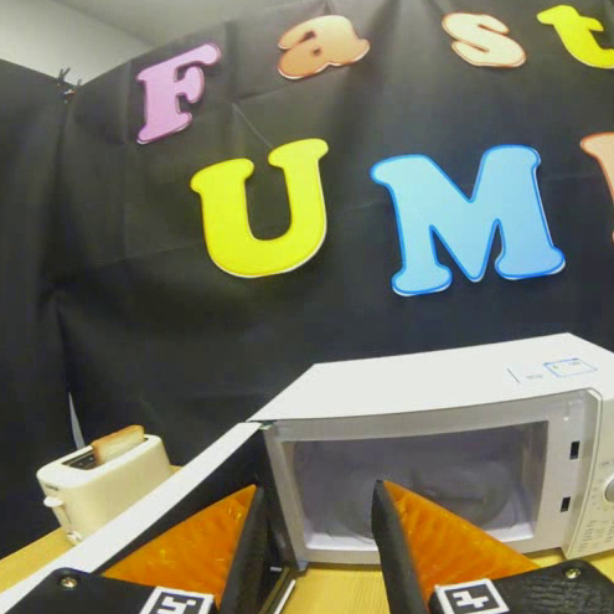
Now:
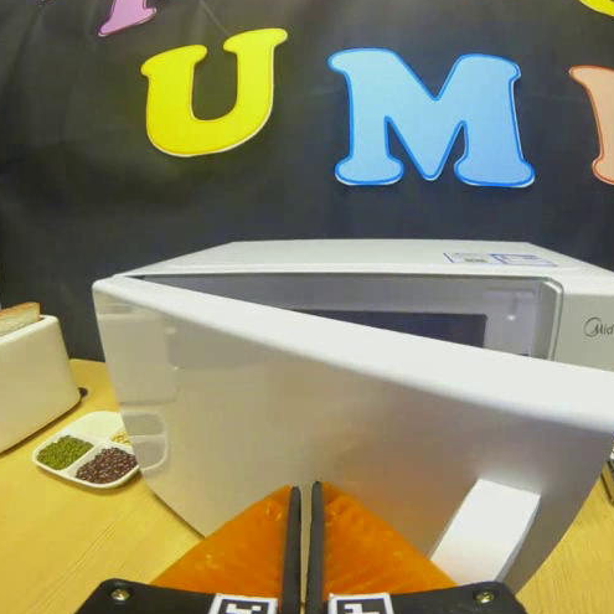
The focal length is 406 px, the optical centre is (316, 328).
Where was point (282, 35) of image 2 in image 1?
[322, 146]
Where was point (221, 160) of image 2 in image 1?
[285, 279]
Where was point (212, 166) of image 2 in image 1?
[277, 284]
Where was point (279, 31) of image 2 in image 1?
[319, 142]
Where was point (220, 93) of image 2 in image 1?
[274, 212]
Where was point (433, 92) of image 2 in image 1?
[467, 194]
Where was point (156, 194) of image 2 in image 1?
[226, 312]
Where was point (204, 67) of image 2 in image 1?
[253, 184]
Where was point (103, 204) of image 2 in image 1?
[176, 321]
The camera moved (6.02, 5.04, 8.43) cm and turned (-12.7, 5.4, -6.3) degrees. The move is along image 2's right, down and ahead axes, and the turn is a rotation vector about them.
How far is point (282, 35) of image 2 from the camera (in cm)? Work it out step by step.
Match in image 1: (322, 146)
Lens distortion: too large to triangulate
Estimated depth ≈ 57.4 cm
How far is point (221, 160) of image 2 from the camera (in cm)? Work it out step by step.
Match in image 1: (285, 279)
Lens distortion: too large to triangulate
Estimated depth ≈ 66.2 cm
